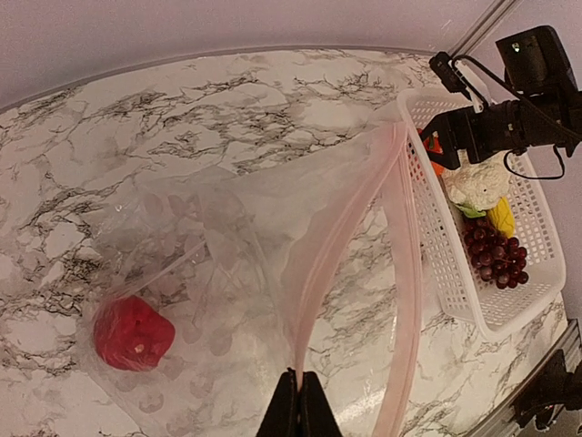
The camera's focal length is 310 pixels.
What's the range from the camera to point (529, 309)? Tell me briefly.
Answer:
About 12.6 inches from the camera.
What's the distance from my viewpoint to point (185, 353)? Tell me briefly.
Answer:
Maybe 12.0 inches.
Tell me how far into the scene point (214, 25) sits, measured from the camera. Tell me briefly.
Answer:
I'd say 15.9 inches.
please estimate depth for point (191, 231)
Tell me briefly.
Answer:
It's about 13.7 inches away.
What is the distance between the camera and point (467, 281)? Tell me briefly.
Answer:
Around 11.9 inches.
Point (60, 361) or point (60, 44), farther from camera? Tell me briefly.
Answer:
Point (60, 44) sits farther back.
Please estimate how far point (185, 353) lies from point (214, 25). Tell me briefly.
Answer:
18.4 inches or so.
